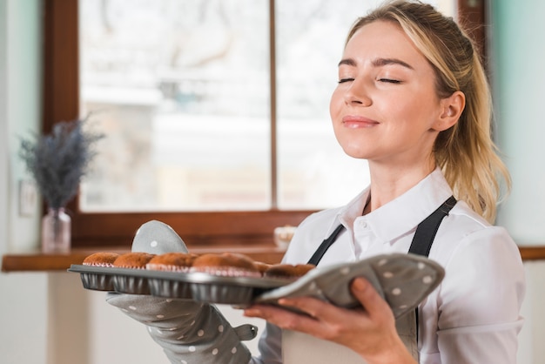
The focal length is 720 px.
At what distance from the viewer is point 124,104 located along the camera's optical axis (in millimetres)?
2377

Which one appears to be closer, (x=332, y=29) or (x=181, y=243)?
(x=181, y=243)

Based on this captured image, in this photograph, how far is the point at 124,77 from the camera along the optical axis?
7.84 feet

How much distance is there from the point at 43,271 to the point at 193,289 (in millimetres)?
1372

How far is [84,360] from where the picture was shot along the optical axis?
2121 mm

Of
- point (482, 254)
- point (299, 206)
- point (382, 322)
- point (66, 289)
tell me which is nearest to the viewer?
point (382, 322)

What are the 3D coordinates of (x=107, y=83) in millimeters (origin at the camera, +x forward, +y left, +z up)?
(2375, 544, 326)

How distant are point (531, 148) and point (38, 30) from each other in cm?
164

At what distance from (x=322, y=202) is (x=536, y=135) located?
29.0 inches

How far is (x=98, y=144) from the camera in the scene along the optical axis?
7.73 feet

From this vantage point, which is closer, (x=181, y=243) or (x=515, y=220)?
(x=181, y=243)

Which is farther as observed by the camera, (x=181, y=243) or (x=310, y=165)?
(x=310, y=165)

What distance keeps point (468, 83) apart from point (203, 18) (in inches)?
52.8

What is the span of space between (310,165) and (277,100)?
9.9 inches

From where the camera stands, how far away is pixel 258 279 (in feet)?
2.52

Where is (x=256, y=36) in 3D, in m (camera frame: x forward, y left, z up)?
(2.46, 0.06, 0.50)

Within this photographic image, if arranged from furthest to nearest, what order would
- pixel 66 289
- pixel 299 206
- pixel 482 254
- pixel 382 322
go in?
pixel 299 206
pixel 66 289
pixel 482 254
pixel 382 322

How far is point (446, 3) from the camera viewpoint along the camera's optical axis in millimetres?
2543

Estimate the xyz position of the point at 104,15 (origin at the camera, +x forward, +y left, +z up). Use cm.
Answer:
(238, 55, 55)

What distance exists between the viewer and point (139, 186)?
2.38 meters

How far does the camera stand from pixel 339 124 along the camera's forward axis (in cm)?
116

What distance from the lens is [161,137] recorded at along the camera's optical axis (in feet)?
7.86

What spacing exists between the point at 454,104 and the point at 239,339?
536mm
